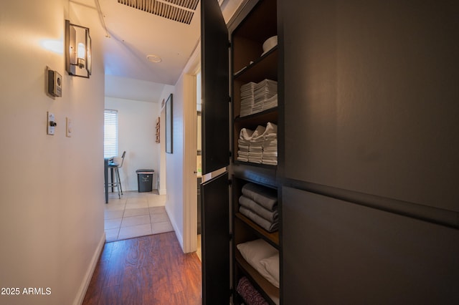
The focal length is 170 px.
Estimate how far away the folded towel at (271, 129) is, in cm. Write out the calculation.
Edge pixels: (264, 131), (277, 131)
True size ≈ 6.7 cm
Apparent size = 277 - 264 = 13 px
Depth = focal length * true size / apparent size = 170 * 6.7 / 13 = 87.6 cm
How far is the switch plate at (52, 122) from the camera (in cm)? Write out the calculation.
Edge pixels: (51, 112), (51, 135)
True size ≈ 12.5 cm
Apparent size = 135 - 112 = 23 px
Depth = focal length * true size / apparent size = 170 * 12.5 / 23 = 92.4 cm
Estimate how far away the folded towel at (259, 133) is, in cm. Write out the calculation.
Edge pixels: (262, 125), (251, 140)
True size ≈ 10.5 cm
Apparent size = sqrt((262 - 251)^2 + (140 - 125)^2) = 19 px
Depth = focal length * true size / apparent size = 170 * 10.5 / 19 = 93.9 cm
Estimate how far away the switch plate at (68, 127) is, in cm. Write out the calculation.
Edge pixels: (68, 117), (68, 137)
True size ≈ 13.9 cm
Apparent size = 137 - 117 = 20 px
Depth = focal length * true size / apparent size = 170 * 13.9 / 20 = 118.2 cm
